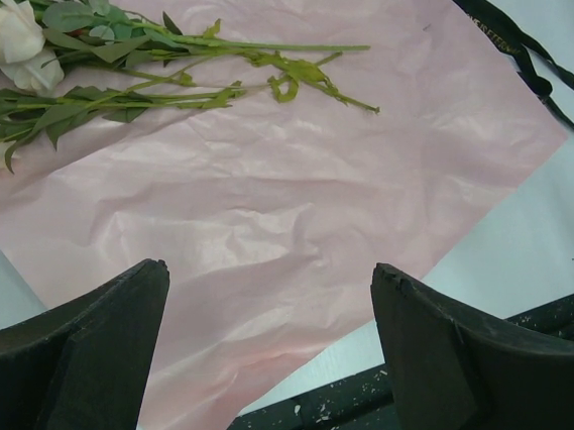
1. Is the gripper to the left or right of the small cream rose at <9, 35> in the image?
right
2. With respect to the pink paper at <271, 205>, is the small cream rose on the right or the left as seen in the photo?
left
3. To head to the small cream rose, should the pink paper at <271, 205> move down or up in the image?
up
